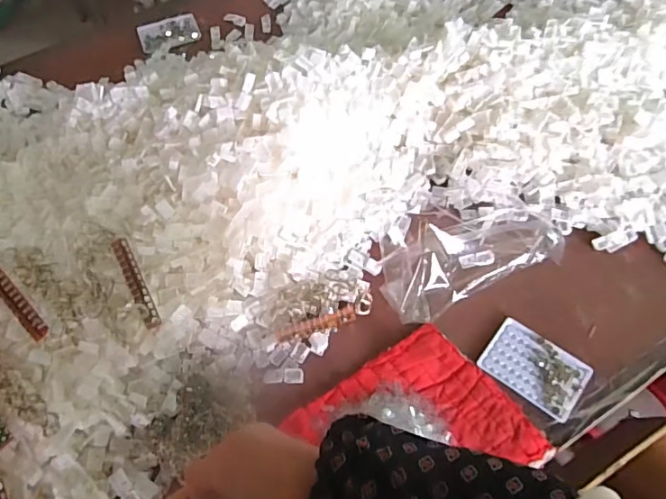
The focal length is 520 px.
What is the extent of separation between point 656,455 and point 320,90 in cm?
86.6

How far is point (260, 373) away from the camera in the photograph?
2.401 feet

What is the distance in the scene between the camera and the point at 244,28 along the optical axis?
1.15 m

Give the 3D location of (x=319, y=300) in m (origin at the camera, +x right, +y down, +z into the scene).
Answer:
(-0.020, 0.074, 0.750)

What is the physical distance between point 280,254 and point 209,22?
2.249 feet

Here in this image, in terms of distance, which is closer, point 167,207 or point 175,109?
point 167,207

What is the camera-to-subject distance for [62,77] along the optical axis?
3.564ft

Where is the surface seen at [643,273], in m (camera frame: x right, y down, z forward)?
(0.485, 0.037, 0.841)

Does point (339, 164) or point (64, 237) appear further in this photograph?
point (339, 164)

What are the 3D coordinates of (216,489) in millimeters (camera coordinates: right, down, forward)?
(-94, 195, 415)

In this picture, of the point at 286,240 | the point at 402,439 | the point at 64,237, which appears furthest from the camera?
the point at 286,240

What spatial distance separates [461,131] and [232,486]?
0.70m

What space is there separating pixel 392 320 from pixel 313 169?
0.25 m

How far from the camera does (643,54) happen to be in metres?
0.98

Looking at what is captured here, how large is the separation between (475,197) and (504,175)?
0.193 feet

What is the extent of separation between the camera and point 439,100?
0.92 m

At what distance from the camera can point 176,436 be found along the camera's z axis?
0.63 meters

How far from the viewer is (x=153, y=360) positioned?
707 millimetres

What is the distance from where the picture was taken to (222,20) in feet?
3.85

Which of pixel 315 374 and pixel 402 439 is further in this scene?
pixel 315 374

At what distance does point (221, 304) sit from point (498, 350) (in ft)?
1.31

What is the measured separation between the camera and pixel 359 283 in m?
0.79

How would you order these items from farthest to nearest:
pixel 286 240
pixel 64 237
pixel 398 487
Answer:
pixel 286 240
pixel 64 237
pixel 398 487
